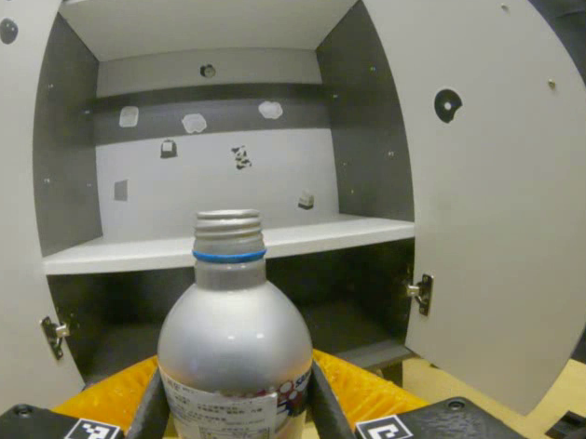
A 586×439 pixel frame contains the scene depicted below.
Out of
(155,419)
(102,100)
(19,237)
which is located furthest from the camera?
(102,100)

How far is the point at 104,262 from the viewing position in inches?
9.83

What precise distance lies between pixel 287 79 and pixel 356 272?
1.517 feet

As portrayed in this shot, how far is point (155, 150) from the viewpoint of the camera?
507 mm

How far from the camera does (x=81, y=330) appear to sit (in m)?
0.296

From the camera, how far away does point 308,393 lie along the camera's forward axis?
110mm

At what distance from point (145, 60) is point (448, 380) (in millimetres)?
889

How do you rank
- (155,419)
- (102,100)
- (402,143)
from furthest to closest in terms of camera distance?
1. (102,100)
2. (402,143)
3. (155,419)

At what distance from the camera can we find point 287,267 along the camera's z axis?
1.841 ft

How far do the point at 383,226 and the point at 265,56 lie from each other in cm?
48.0

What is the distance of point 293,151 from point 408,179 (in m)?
0.276

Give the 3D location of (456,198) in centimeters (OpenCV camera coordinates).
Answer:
(17.5, -2.5, 28.4)

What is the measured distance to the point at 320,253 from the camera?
1.886 ft

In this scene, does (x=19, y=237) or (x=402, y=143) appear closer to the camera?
(x=19, y=237)

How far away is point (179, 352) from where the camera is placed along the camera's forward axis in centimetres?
8.8

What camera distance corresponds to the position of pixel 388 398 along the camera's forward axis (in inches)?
3.56

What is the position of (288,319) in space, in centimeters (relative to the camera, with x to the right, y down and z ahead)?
(-0.1, 4.2, 10.5)

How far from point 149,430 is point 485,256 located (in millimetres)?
300

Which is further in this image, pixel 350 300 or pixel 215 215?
pixel 350 300

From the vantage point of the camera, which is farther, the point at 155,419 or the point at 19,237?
the point at 19,237

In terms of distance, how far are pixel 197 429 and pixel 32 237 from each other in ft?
0.908

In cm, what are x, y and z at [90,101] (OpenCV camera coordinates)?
(-37.0, -26.1, 42.6)

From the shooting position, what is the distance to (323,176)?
60.8 centimetres
